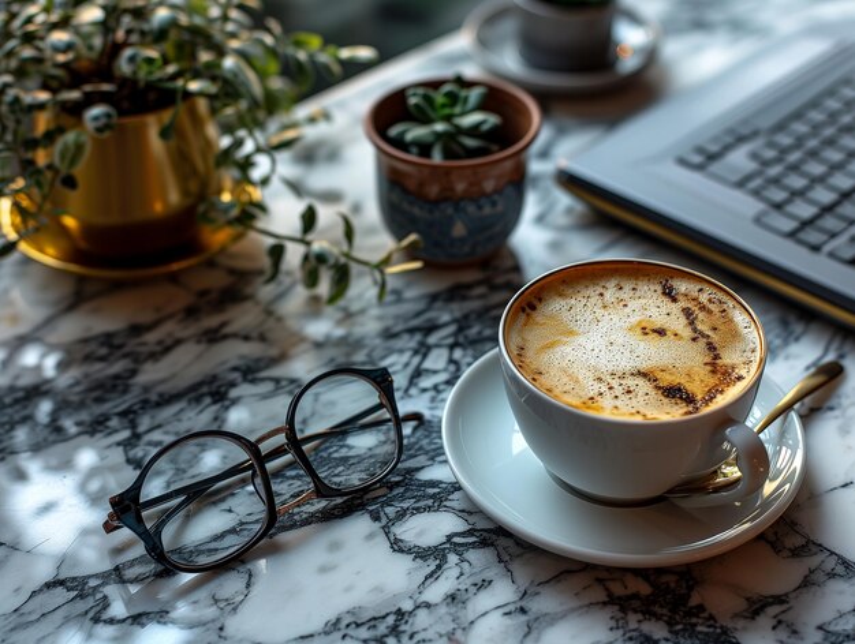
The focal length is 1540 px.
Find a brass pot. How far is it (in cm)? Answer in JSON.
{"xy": [141, 183], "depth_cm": 74.5}
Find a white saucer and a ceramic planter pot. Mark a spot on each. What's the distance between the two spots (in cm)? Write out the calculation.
White saucer: at (593, 524), depth ≈ 62.6 cm
Ceramic planter pot: at (455, 186), depth ≈ 75.0 cm
Difference in the image plane ≈ 15.8 cm
Depth difference = 75.0 − 62.6 = 12.4 cm
Straight-line distance = √(difference in the image plane² + depth difference²) = √(15.8² + 12.4²) = 20.1 cm
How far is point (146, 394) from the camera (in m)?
0.720
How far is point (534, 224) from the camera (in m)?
0.827
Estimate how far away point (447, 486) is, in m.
0.665
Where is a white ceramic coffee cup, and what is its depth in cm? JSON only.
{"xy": [635, 442], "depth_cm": 59.1}
